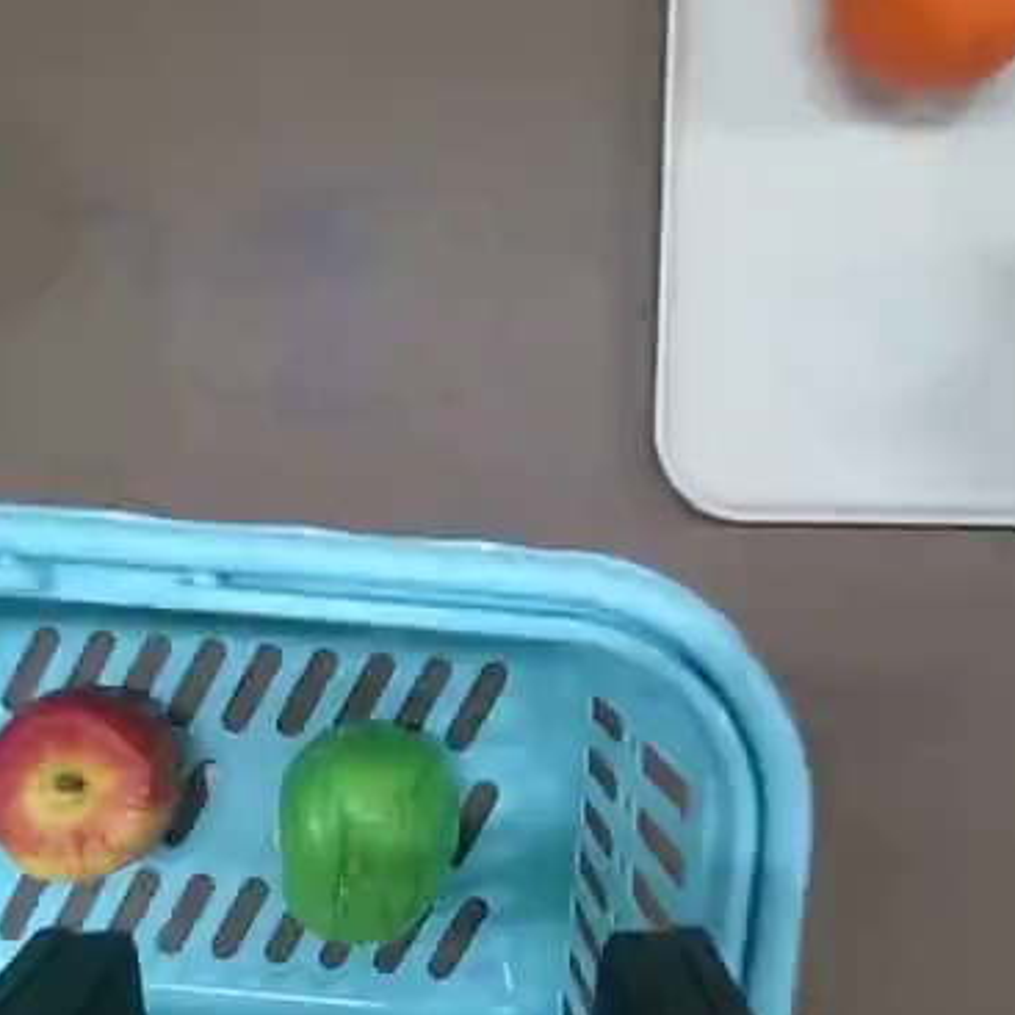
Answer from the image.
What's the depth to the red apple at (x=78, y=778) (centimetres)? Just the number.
37
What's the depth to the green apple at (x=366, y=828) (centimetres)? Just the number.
35
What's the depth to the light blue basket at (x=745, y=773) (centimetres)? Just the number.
24
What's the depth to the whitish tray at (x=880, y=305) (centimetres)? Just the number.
39
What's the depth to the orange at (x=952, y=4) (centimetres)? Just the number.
32
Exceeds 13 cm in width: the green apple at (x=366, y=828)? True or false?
False.
